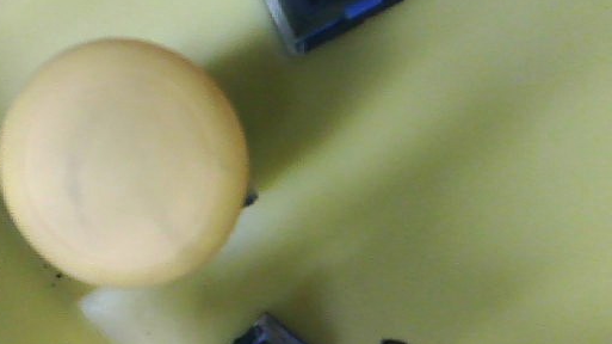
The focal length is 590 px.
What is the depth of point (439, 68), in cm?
15.6
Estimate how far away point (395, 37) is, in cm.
15.6
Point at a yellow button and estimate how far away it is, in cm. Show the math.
Position in the image: (125, 157)
Edge pixels: (124, 40), (124, 284)
Size in the image = 284 − 40 = 244 px
True size ≈ 3.7 cm
Distance from the camera = focal length × true size ÷ size in the image = 590 × 3.7 ÷ 244 = 8.9 cm
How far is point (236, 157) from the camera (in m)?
0.089
